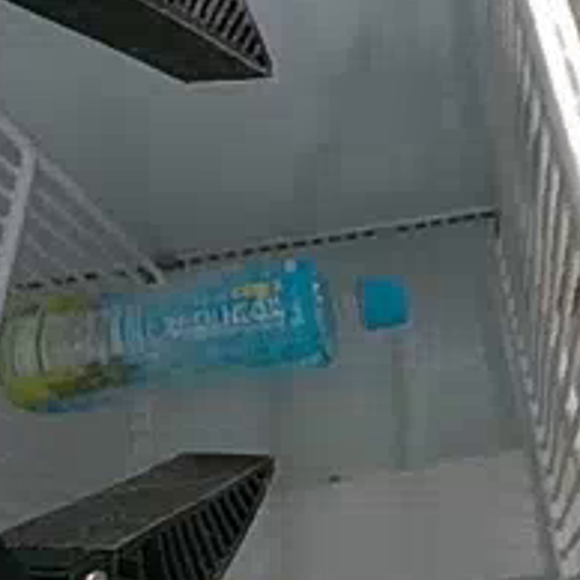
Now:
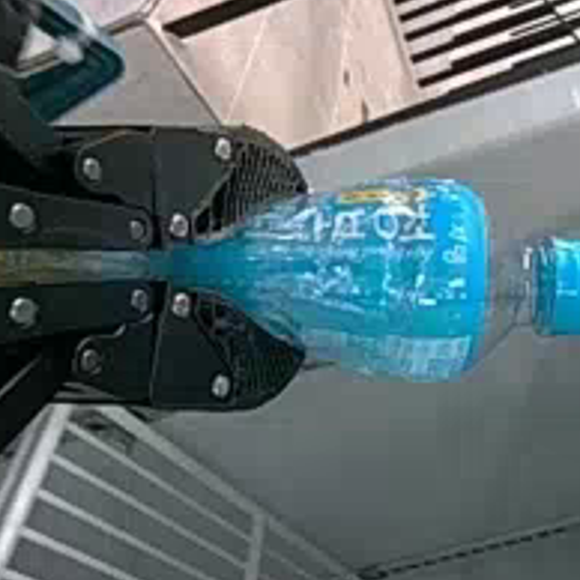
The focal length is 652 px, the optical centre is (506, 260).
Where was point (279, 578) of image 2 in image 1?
[57, 229]
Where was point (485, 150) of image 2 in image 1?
out of view
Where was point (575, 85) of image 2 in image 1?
out of view
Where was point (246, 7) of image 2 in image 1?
out of view
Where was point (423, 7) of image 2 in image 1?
out of view
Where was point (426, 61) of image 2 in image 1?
out of view
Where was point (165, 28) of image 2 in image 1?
out of view
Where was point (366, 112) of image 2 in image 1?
out of view
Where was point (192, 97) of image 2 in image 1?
out of view
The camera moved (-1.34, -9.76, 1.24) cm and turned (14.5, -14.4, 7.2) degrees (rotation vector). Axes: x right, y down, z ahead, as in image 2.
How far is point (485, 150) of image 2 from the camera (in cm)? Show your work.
In image 1: out of view, so can't triangulate
Depth ≈ 26.9 cm
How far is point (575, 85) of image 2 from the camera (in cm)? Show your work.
In image 1: out of view, so can't triangulate
Depth ≈ 27.1 cm
